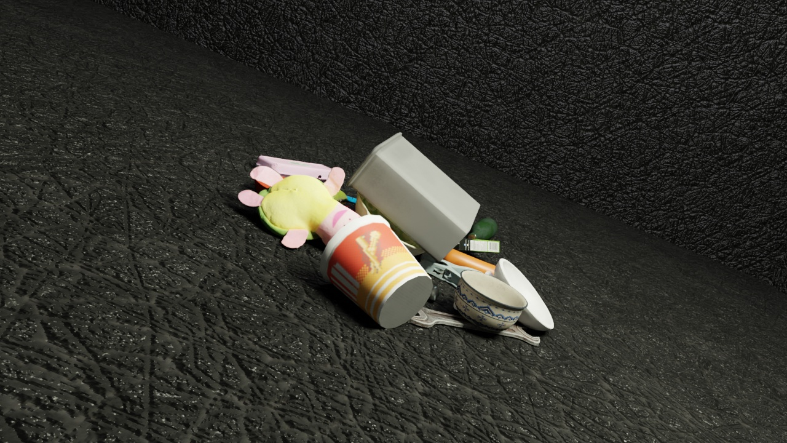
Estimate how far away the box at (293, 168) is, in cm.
130.3
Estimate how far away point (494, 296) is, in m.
0.869
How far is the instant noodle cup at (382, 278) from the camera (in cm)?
79.9
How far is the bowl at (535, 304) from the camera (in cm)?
100.5
